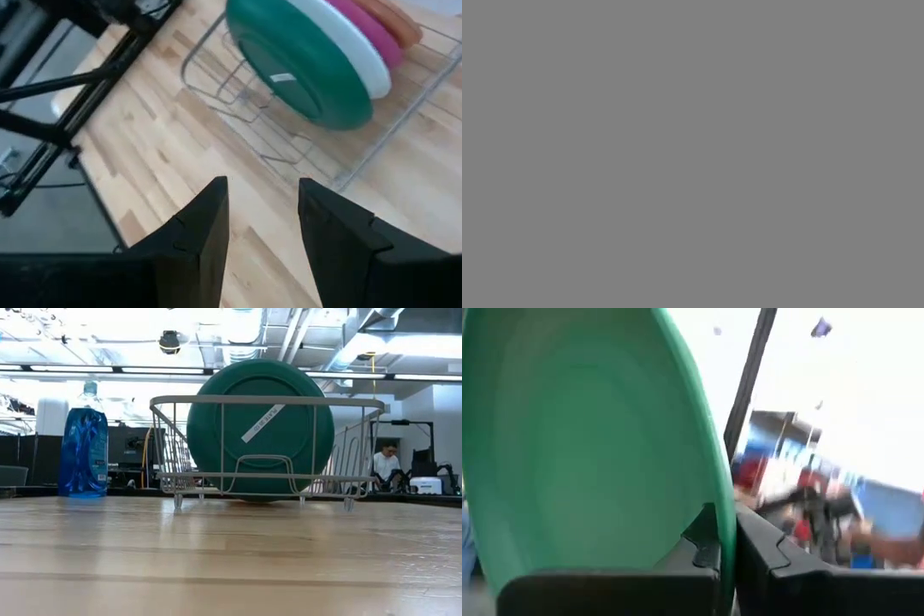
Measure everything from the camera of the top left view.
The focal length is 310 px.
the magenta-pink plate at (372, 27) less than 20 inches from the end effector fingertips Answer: Yes.
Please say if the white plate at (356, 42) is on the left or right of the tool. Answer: Hmm, right.
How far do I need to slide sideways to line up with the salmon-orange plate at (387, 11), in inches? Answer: From here, 6.6 inches right.
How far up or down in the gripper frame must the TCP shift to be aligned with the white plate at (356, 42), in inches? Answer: Jog 1.6 inches up.
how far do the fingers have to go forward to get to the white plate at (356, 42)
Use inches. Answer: It's 9.1 inches.
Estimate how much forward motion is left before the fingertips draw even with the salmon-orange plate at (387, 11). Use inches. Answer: 11.5 inches forward.
